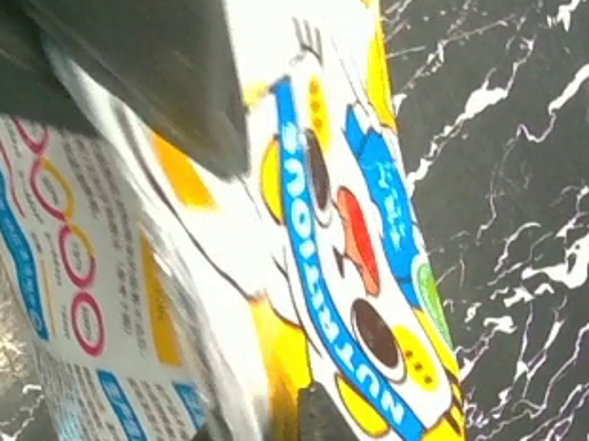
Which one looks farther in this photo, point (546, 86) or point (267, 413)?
point (546, 86)

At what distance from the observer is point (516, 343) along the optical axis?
0.466 metres

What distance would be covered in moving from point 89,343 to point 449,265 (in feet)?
0.929

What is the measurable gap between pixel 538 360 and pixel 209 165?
1.296 feet

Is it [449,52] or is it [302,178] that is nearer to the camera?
[302,178]

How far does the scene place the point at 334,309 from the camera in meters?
0.178

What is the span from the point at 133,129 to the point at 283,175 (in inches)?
2.38

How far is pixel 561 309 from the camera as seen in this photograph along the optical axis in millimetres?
474

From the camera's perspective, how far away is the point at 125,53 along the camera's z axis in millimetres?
90

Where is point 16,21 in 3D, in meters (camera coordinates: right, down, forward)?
(-0.032, -0.022, 0.086)

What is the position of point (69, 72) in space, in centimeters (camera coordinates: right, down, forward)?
(-2.8, -1.8, 9.6)

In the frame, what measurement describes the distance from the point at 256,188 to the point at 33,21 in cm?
7.8

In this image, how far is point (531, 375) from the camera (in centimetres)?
47.4

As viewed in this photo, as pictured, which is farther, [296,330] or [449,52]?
[449,52]

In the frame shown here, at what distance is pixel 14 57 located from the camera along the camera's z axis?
8.8 centimetres

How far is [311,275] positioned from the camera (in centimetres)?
17.4

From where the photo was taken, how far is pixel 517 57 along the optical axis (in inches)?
17.15

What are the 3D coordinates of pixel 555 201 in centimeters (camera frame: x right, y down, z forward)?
(16.0, -1.1, 45.9)

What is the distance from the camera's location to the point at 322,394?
0.443 ft

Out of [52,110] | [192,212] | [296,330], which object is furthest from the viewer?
[296,330]

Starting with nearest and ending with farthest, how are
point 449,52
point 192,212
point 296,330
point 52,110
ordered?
point 52,110 → point 192,212 → point 296,330 → point 449,52

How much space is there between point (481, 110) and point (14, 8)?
0.375 m
